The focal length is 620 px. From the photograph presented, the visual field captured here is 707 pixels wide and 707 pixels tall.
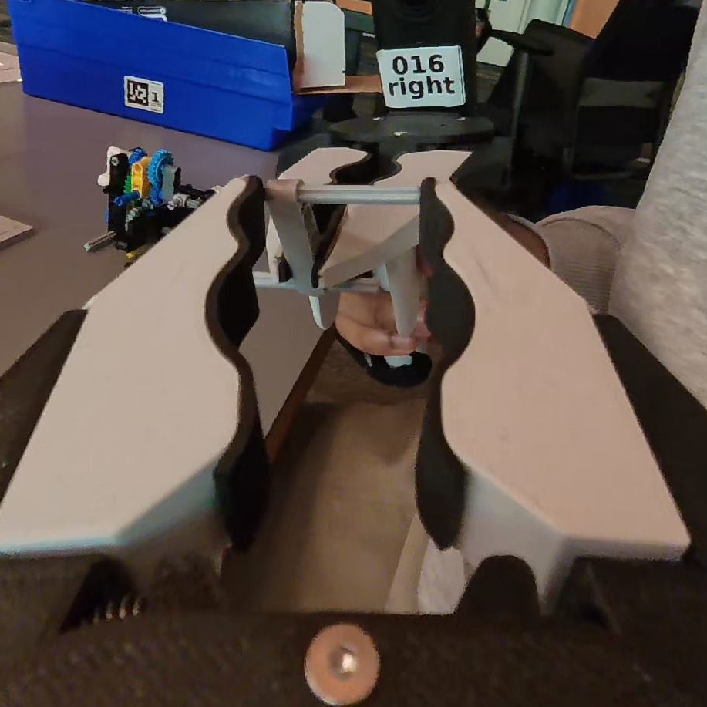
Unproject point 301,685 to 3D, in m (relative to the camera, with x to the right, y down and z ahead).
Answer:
(-0.004, 0.025, 0.055)

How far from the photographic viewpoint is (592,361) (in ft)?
0.28

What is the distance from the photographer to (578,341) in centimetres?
8.9

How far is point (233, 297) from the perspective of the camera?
0.327 feet

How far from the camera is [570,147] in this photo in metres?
1.68

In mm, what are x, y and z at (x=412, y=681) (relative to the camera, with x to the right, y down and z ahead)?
(5, 25, 55)

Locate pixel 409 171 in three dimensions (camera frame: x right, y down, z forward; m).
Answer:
(0.019, -0.064, 0.206)

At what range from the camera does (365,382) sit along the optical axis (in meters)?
0.33

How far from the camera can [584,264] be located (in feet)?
0.96

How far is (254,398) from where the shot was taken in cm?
8.3

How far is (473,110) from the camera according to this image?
27.8cm

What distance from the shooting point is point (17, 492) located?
0.233ft
